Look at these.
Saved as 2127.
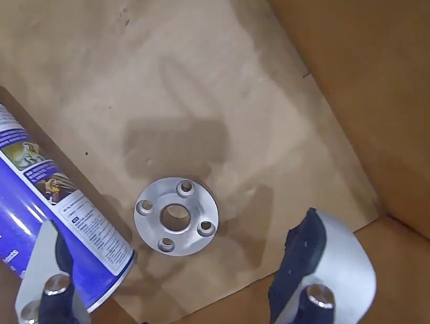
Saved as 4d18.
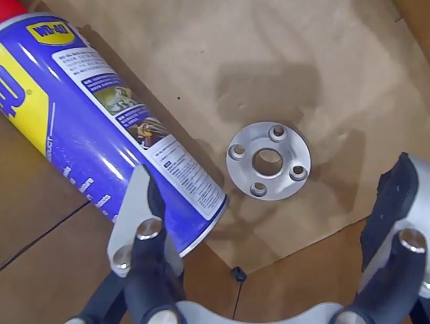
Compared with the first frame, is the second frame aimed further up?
no

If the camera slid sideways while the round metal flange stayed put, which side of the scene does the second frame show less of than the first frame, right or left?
right

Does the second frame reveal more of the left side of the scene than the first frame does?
yes

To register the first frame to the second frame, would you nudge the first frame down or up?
up

